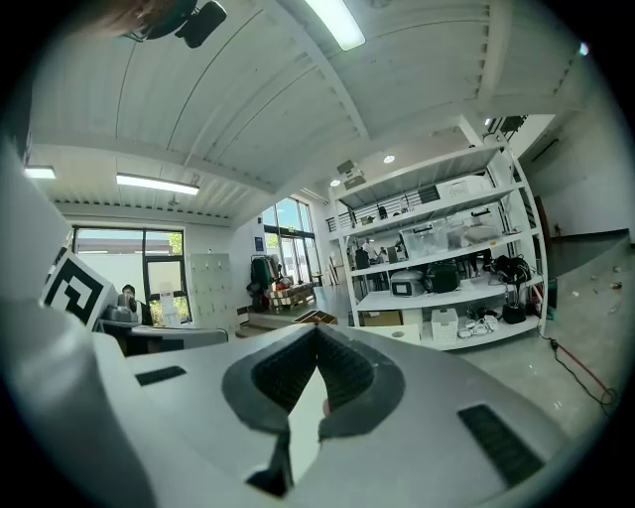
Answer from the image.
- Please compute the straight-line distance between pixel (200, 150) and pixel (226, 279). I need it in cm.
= 252
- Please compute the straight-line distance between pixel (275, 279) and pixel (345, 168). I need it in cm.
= 327
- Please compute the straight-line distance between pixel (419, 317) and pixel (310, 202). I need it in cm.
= 686
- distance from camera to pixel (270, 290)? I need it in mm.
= 3778
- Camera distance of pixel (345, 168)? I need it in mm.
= 1666
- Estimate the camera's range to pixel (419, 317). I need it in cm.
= 119
